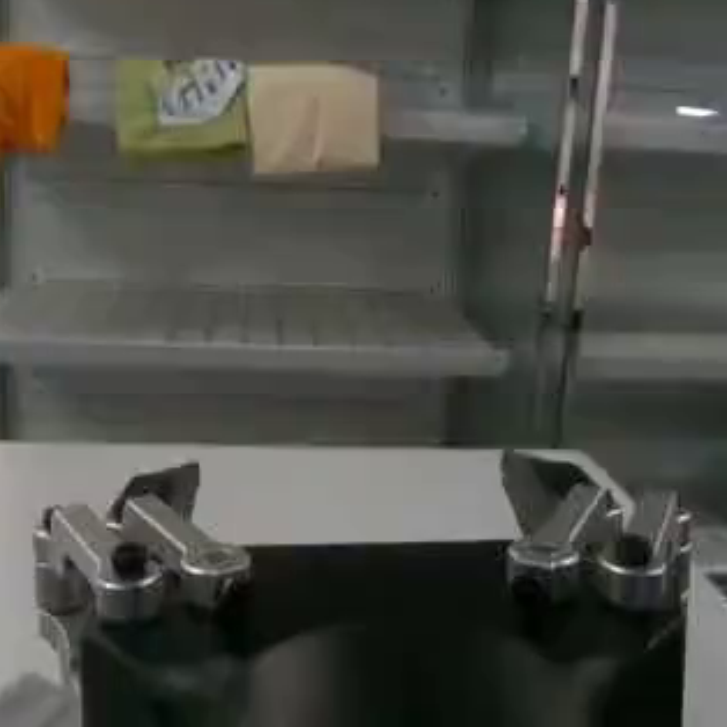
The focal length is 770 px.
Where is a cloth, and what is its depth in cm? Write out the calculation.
Location: (1, 79)
Opposite edges: (1, 45), (1, 151)
Apparent span = 151 - 45 = 106 px
True span ≈ 14.9 cm
Distance from the camera = focal length × true span / apparent span = 770 × 14.9 / 106 = 108.2 cm
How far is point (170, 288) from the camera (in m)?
1.530
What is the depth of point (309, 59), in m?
1.494
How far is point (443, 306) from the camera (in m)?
1.510
